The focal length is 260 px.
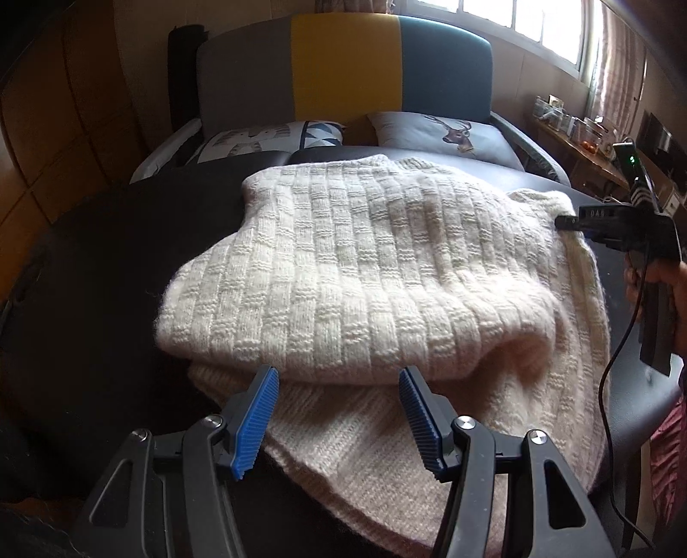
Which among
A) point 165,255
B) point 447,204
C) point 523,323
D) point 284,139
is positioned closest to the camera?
point 523,323

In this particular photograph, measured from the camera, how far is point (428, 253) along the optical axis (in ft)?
0.78

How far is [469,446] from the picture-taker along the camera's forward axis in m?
0.07

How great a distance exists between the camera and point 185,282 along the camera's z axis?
0.19 metres

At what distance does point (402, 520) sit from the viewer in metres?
0.12

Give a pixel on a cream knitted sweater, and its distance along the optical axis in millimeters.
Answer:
[365,275], 222 millimeters

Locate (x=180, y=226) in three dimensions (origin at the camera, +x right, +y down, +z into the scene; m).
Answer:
(-0.230, -0.105, 0.327)

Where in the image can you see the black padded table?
(107, 275)

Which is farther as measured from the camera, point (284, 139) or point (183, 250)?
point (284, 139)

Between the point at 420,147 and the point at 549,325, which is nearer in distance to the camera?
the point at 549,325

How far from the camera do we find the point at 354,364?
15.3 cm

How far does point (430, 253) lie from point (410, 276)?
0.116ft

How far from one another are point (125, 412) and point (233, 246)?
197 mm

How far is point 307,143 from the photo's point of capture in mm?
652

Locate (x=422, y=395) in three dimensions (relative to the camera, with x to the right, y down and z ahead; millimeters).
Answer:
(32, 37, 93)

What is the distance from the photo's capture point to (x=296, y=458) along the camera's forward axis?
0.467 ft

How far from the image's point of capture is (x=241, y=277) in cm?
19.0

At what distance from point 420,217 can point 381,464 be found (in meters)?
0.22

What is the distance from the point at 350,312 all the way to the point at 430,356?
0.187ft

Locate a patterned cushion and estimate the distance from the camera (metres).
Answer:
[266,137], 0.671 metres
